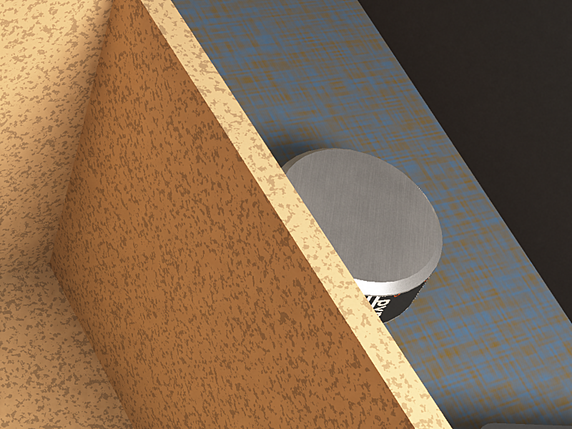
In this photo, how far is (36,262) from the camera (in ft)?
1.602

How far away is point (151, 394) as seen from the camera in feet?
1.425

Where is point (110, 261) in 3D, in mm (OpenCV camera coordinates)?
(-67, 18, 437)

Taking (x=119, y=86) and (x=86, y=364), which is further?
(x=86, y=364)

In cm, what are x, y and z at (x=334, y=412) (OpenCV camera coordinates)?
(1.4, 5.7, 32.6)

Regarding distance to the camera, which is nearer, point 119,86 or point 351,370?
point 351,370

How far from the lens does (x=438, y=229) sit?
53.3cm

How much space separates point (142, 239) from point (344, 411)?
11.9cm

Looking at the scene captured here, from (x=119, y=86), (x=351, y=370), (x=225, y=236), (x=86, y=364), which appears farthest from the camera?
(x=86, y=364)

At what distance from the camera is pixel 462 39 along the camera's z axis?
0.704m

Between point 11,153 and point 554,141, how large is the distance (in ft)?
1.131

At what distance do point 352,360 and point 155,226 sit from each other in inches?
4.38

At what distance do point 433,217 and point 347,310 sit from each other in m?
0.231

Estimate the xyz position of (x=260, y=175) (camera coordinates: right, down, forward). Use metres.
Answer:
(-0.007, -0.011, 0.333)

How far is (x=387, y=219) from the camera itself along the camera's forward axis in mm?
526

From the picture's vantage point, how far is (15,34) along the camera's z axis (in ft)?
1.214

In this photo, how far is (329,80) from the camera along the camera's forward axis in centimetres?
62.7

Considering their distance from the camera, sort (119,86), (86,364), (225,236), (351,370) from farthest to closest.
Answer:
(86,364)
(119,86)
(225,236)
(351,370)

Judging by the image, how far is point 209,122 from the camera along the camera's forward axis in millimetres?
347

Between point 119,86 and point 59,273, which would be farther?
point 59,273

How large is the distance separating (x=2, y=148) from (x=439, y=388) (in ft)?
0.745

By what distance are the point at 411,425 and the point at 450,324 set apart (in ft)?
0.831

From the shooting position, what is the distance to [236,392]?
0.375m
